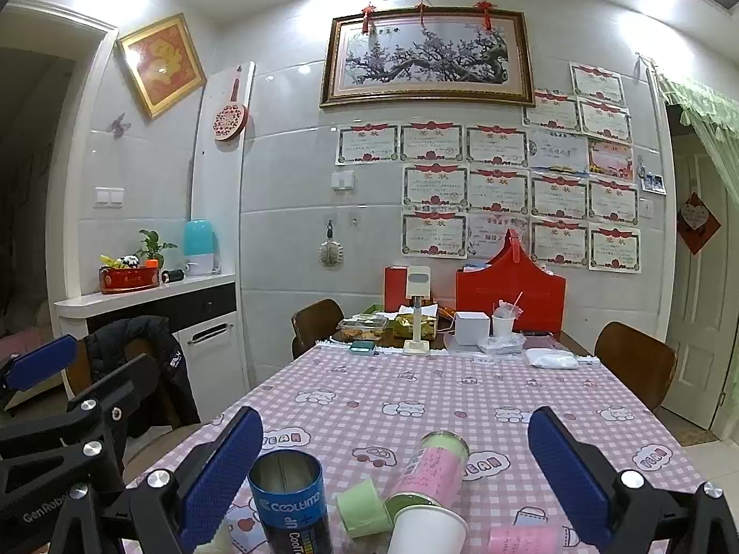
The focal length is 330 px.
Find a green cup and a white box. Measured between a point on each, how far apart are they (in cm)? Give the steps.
Green cup: at (362, 507), depth ≈ 28.6 cm
White box: at (471, 329), depth ≈ 98.4 cm
Difference in the image plane ≈ 30.1 cm
Depth difference = 98.4 - 28.6 = 69.8 cm
Distance = √(difference in the image plane² + depth difference²) = √(30.1² + 69.8²) = 76.0 cm
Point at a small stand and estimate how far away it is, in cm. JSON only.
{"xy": [417, 310], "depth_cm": 92.1}
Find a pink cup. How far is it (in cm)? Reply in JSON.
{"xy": [522, 553], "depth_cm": 21.5}
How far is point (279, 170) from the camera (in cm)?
141.7
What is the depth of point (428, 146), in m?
1.281
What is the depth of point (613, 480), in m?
0.066
